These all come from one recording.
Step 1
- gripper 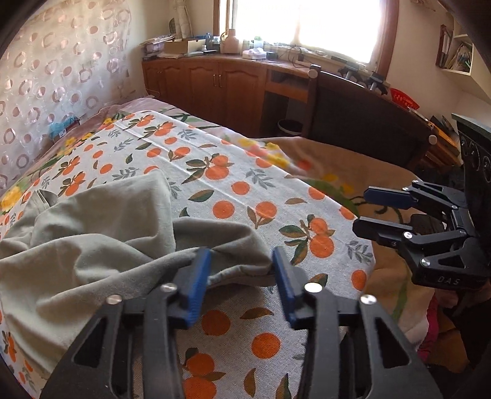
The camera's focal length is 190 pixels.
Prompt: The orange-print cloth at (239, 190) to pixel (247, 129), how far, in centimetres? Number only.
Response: 127.9

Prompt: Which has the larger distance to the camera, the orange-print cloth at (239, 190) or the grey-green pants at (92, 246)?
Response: orange-print cloth

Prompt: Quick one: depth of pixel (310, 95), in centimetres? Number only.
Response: 51.8

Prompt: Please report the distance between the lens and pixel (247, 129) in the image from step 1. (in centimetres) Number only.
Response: 135.0

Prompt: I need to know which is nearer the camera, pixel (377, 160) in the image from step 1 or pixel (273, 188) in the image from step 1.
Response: pixel (273, 188) in the image from step 1

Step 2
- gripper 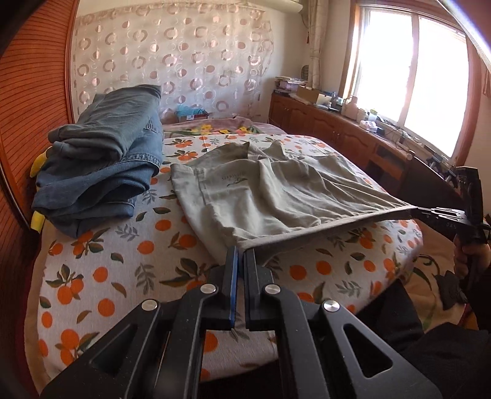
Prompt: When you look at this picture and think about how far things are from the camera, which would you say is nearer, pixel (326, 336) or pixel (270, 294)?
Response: pixel (326, 336)

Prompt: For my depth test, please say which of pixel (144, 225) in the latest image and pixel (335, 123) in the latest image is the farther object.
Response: pixel (335, 123) in the latest image

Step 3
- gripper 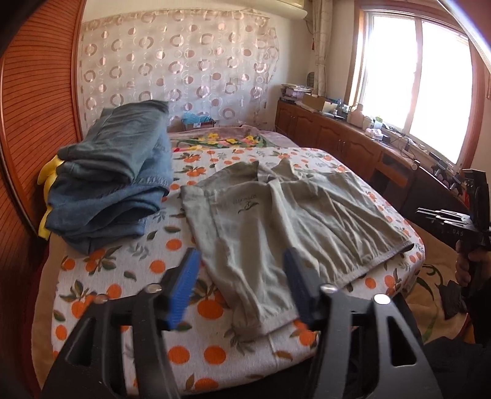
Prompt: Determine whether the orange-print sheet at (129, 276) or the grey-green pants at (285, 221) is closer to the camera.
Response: orange-print sheet

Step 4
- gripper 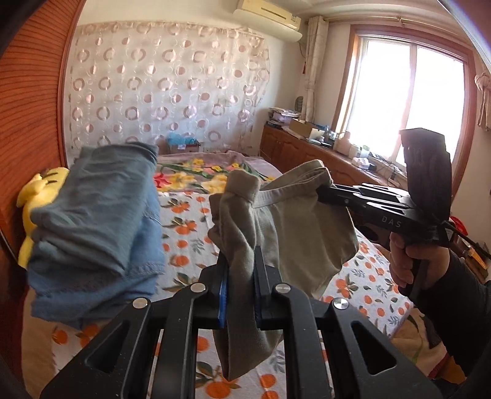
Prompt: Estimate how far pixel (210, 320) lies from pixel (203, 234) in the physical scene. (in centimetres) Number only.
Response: 29.2

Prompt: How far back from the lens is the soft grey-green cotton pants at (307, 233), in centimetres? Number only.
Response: 16.7

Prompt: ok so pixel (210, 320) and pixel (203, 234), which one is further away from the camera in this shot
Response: pixel (203, 234)

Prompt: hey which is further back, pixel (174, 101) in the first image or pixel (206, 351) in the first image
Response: pixel (174, 101) in the first image

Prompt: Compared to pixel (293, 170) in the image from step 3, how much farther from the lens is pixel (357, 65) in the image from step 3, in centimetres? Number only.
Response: 93.3

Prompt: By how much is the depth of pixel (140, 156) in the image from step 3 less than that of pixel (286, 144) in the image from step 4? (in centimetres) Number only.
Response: 177.3

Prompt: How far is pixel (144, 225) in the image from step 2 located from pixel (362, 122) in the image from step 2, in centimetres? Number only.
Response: 167.1

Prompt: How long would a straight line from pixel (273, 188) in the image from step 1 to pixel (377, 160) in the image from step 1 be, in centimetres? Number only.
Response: 52.5

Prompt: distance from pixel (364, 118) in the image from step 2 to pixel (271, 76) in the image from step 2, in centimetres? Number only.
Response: 123.4

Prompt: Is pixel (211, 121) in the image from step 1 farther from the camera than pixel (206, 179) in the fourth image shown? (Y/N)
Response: Y

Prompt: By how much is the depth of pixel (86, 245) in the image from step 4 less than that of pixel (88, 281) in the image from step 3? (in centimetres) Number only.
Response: 3.8

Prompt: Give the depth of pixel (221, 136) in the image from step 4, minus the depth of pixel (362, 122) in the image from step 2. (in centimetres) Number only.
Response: 87.7

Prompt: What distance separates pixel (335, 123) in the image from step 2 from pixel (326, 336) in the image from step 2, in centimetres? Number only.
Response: 176.2

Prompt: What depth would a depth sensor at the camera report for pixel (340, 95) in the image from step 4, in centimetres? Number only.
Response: 163.8

